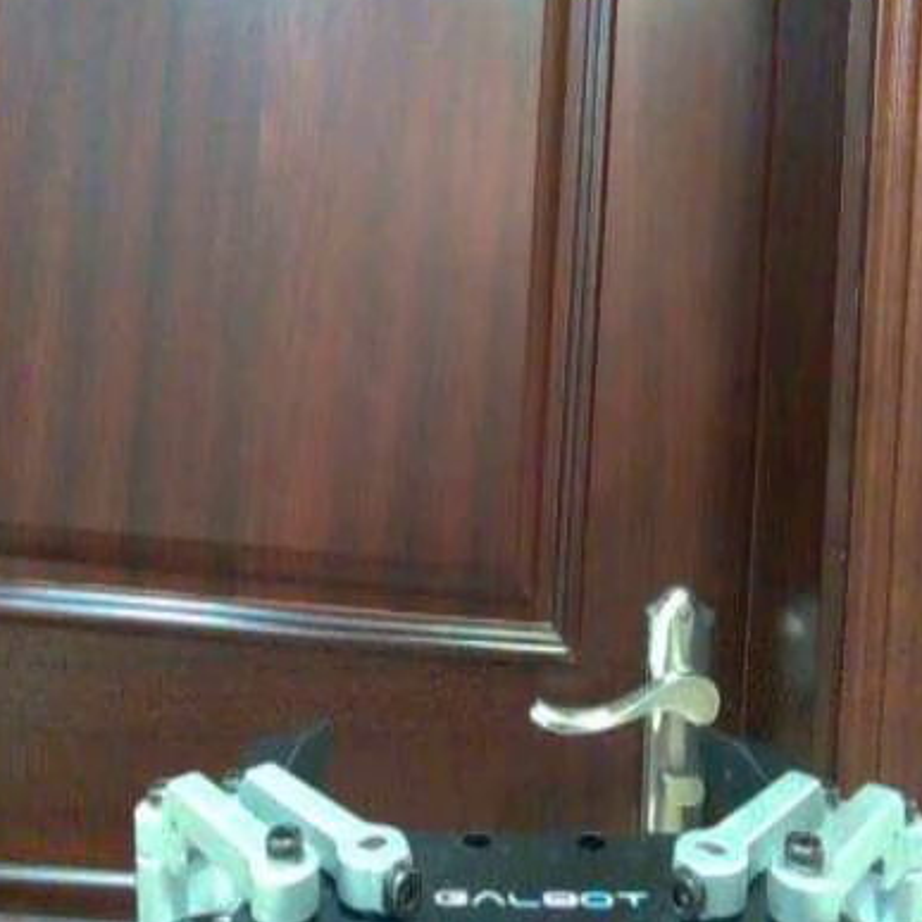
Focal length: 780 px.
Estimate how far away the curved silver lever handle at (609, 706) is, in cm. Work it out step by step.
Real size ≈ 12.4 cm
Edge pixels: (531, 713), (719, 698)
Size in the image = sqrt((719 - 531)^2 + (713 - 698)^2) = 189 px
Distance from the camera = focal length * real size / size in the image = 780 * 12.4 / 189 = 51.2 cm
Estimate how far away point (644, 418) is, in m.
0.517
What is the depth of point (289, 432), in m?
0.511
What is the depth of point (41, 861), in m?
0.494
